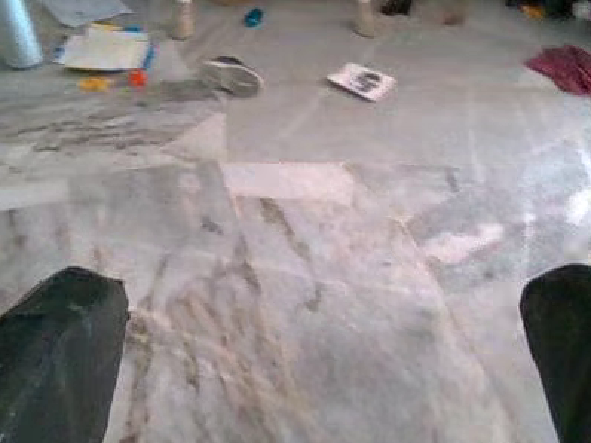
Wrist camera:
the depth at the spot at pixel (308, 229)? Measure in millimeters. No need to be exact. 1141 millimetres
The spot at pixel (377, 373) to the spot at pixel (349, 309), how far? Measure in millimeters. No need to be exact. 125 millimetres
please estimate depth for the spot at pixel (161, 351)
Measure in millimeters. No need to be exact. 928 millimetres
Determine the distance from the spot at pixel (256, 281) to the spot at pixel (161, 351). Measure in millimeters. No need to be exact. 206 millimetres
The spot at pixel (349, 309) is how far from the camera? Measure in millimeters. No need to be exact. 1017 millimetres
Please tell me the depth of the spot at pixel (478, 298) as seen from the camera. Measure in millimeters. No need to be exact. 1059 millimetres
